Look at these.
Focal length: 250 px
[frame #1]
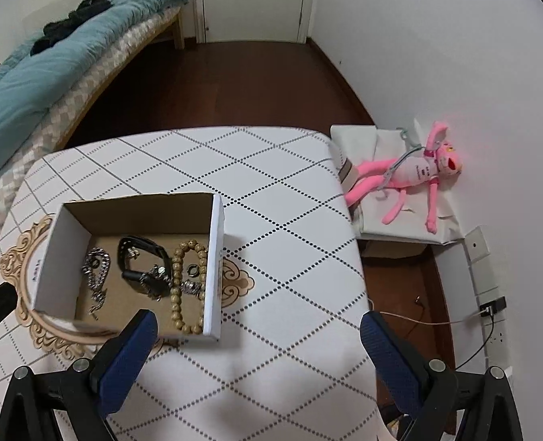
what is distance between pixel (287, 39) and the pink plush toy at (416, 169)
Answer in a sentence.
I'd say 71.2 inches.
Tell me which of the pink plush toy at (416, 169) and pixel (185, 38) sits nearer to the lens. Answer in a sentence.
The pink plush toy at (416, 169) is closest.
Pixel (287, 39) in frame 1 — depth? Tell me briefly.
Depth: 67.2 inches.
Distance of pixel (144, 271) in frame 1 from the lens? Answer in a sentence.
I'd estimate 9.1 inches.
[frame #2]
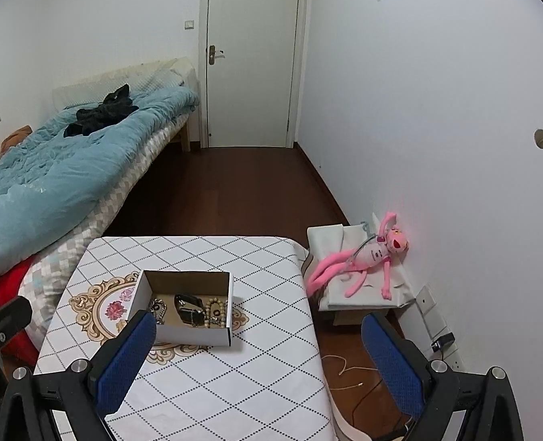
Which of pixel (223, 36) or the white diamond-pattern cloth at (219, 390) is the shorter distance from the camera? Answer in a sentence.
The nearer one is the white diamond-pattern cloth at (219, 390).
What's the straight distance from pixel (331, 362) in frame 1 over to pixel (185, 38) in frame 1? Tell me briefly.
Around 89.8 inches, point to point.
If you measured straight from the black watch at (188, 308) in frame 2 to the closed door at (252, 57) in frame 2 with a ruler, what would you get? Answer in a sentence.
It comes to 85.1 inches.
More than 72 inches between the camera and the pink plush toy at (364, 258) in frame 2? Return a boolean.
False
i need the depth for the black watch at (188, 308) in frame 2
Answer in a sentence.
The depth is 15.7 inches.
